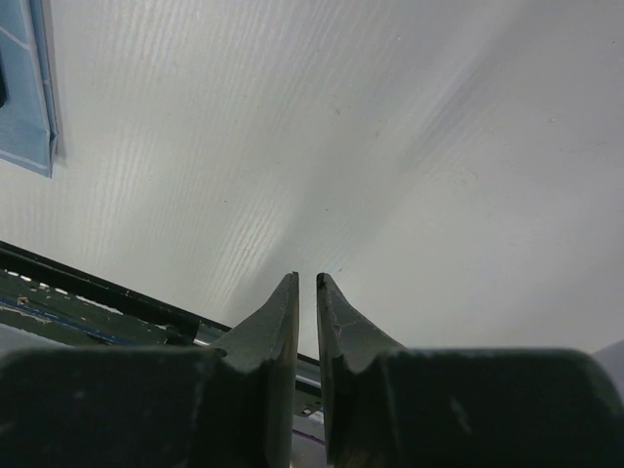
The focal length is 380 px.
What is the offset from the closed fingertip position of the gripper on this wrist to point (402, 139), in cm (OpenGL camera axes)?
(5.3, 7.1, -6.6)

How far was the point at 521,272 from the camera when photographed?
10.83 inches

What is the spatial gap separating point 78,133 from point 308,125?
0.493 ft

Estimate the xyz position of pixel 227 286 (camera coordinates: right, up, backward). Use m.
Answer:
(-0.074, -0.045, -0.333)

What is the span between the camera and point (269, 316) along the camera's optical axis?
3.88 inches

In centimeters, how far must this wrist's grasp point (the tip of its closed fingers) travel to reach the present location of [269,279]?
17.4

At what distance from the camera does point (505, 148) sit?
211 mm

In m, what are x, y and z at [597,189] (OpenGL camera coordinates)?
(0.167, 0.027, -0.221)

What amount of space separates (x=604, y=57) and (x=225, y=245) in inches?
9.96

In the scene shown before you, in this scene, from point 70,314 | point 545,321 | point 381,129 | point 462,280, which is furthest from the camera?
point 70,314

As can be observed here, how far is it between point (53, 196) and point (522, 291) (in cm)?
36.4

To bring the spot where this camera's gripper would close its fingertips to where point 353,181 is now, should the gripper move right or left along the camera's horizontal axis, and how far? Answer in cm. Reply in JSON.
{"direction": "right", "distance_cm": 2.8}

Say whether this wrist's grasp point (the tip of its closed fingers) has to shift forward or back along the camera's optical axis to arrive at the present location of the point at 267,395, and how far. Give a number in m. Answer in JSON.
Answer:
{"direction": "back", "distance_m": 0.089}

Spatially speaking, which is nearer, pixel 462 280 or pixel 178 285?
pixel 462 280

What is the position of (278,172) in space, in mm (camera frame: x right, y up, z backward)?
(-21, 40, -242)

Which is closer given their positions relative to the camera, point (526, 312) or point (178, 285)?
point (526, 312)

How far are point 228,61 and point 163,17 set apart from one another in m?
0.037

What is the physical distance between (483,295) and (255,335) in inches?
10.23

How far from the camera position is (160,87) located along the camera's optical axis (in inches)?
8.40

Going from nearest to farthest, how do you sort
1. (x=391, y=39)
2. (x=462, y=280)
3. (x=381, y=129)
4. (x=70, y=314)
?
(x=391, y=39) < (x=381, y=129) < (x=462, y=280) < (x=70, y=314)

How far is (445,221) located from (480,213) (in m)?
0.022

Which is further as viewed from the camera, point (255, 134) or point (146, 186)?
point (146, 186)

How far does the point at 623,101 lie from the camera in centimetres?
18.6

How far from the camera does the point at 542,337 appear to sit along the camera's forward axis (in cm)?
32.6

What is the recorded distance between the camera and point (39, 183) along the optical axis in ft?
0.913

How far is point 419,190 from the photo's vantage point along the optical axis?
0.238 m

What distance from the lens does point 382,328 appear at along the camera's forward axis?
345 millimetres
